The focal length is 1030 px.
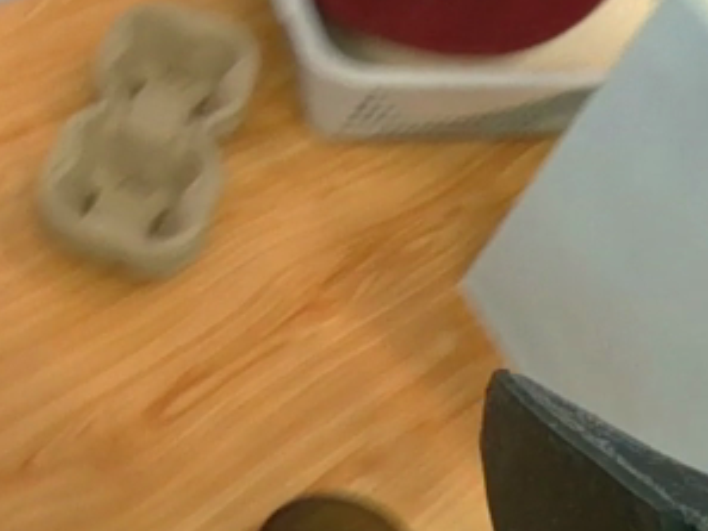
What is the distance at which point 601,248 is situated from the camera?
0.609 metres

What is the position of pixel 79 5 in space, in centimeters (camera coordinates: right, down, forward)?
(-21.3, -20.2, 77.7)

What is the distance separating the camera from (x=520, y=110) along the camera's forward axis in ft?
2.559

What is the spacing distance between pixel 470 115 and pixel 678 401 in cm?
27.3

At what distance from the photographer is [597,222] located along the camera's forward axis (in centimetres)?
60.6

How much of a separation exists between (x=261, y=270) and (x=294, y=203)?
6.6cm

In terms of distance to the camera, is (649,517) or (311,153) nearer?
(649,517)

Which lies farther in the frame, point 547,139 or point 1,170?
point 547,139

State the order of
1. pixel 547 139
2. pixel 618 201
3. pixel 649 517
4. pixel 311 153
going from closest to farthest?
pixel 649 517 → pixel 618 201 → pixel 311 153 → pixel 547 139

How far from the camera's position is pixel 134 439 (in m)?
0.589

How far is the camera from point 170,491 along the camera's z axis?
57.9 cm

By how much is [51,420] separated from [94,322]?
0.072m

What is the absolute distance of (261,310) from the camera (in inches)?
26.32

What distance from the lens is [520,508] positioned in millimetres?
136

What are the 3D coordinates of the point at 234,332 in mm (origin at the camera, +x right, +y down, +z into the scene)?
(-78, 43, 654)

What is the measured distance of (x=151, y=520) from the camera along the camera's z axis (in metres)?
0.565

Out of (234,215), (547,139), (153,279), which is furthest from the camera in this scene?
(547,139)

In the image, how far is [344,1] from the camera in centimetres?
70.8

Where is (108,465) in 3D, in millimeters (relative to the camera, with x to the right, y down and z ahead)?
(-141, 115, 575)

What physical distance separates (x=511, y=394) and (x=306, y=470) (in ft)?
1.601

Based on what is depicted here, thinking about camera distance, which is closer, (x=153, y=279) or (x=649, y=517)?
(x=649, y=517)

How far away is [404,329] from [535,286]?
0.090m

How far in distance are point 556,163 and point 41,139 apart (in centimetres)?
34.0
